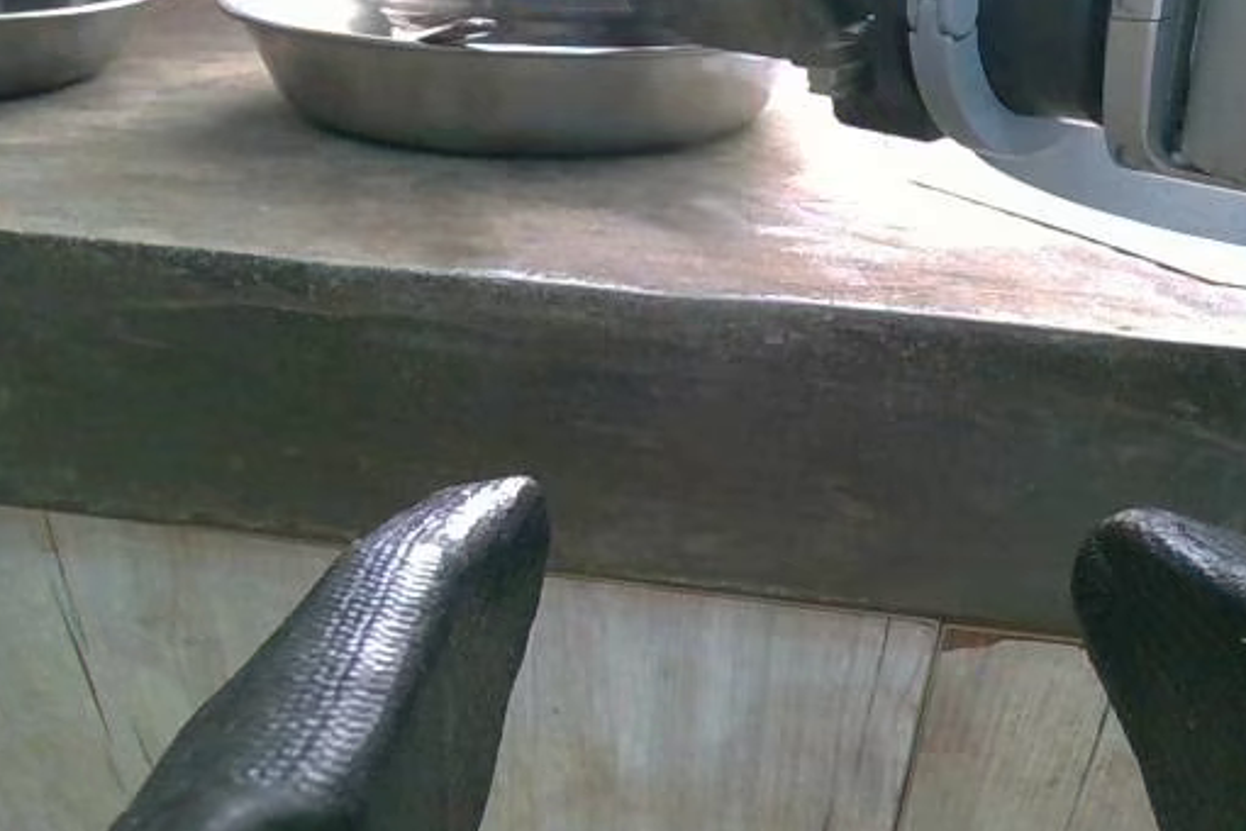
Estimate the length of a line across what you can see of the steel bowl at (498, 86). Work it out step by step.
Physical size ≈ 14.0 cm
Edge pixels: (257, 42), (734, 130)
Apparent size = √((734 - 257)² + (130 - 42)²) = 485 px
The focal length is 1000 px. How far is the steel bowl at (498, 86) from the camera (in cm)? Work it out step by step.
Distance = focal length · physical size / apparent size = 1000 · 14.0 / 485 = 28.9 cm
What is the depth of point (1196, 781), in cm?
7.9
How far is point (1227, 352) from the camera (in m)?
0.199
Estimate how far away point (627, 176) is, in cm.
27.8
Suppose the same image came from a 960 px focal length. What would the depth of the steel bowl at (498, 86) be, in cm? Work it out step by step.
Distance = focal length · physical size / apparent size = 960 · 14.0 / 485 = 27.7 cm
